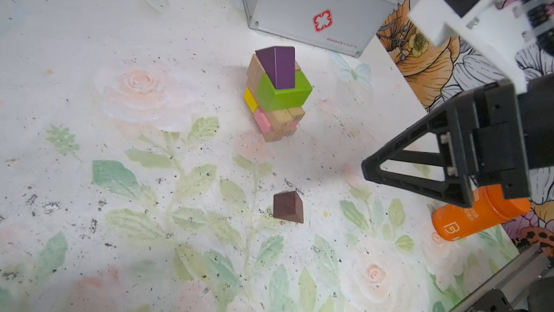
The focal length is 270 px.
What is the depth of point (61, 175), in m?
0.249
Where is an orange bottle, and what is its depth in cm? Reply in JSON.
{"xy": [457, 223], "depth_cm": 40.1}
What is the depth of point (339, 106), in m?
0.472
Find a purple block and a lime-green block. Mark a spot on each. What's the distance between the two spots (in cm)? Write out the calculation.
Purple block: at (276, 57), depth ≈ 29.7 cm
Lime-green block: at (274, 100), depth ≈ 31.6 cm
Difference across the image ≈ 3.8 cm
Depth difference = 31.6 - 29.7 = 1.9 cm
Straight-line distance = √(difference across the image² + depth difference²) = √(3.8² + 1.9²) = 4.2 cm
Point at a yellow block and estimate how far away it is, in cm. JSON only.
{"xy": [247, 95], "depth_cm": 36.2}
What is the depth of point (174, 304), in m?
0.240
